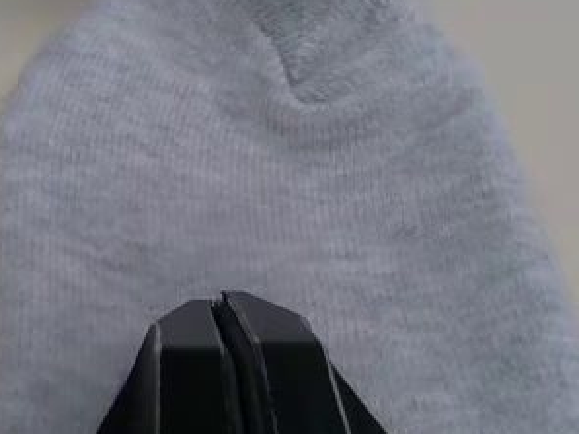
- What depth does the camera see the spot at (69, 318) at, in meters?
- It's roughly 0.09 meters from the lens.
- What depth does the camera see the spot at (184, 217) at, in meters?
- It's roughly 0.11 meters from the lens.
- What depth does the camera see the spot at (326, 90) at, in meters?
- It's roughly 0.13 meters from the lens.
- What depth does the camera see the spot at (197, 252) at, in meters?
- It's roughly 0.11 meters from the lens.
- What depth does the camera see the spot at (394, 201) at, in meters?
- It's roughly 0.12 meters from the lens.
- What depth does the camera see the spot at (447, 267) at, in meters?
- It's roughly 0.11 meters from the lens.
